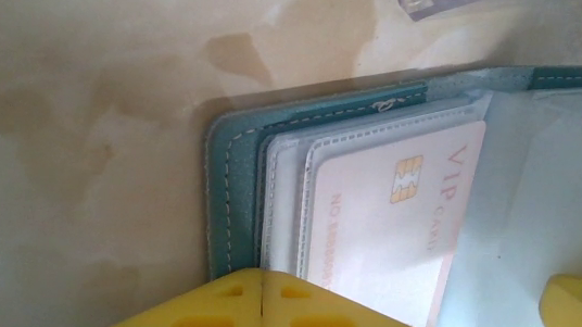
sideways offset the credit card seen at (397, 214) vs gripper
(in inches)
right 1.3
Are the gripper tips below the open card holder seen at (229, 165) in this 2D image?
yes
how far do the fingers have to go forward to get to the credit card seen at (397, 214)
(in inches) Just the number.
0.6
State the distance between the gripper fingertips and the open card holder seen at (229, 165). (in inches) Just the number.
1.3
